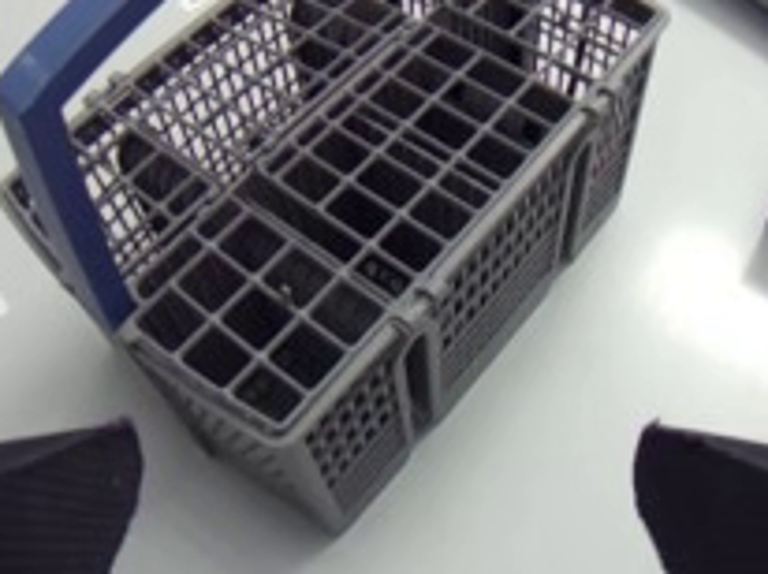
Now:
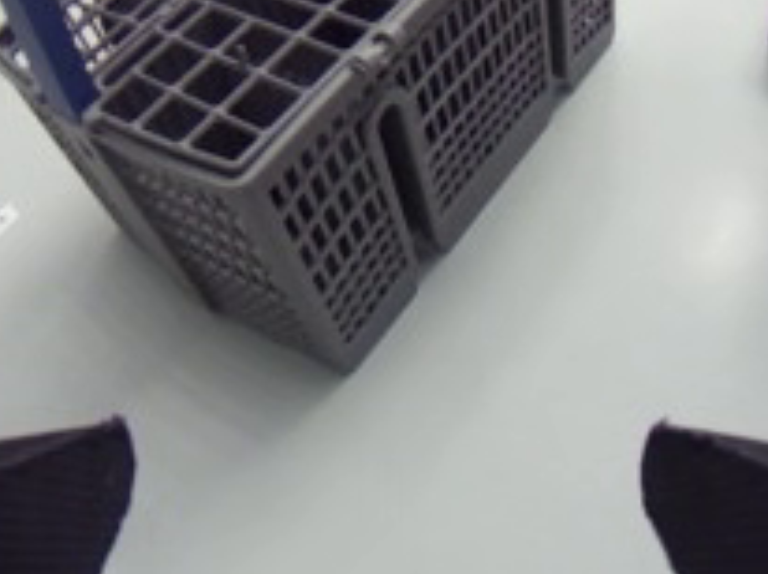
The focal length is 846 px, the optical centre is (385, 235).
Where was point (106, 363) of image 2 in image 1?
hidden
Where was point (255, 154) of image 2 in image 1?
[300, 415]
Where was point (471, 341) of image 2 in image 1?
[456, 514]
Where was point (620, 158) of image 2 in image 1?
[611, 339]
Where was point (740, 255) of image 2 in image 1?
hidden
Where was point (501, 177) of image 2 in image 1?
[497, 349]
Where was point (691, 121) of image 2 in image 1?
[682, 305]
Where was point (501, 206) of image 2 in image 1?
[494, 378]
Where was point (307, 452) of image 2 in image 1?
out of view
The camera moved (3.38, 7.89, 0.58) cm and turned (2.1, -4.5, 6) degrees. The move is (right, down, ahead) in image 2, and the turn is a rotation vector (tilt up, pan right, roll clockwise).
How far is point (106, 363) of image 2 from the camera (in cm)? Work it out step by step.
Same point in image 1: hidden, so can't triangulate
Depth ≈ 33.5 cm
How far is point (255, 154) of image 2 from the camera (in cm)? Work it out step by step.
Same point in image 1: (300, 415)
Lens distortion: small
Corrected for the turn = (300, 415) rotated by (-2.1, 4.5, -6) degrees = (387, 451)
Shift in y = 451 - 154 = 297 px
Pixels from centre = 451 - 235 = 216 px
Depth = (focal length * move down - pixels from centre * move ahead) / shift = (846 * 7.89 - 216 * 0.58) / 297 = (6674.94 - 125.28) / 297 = 6549.66 / 297 = 22.1 cm
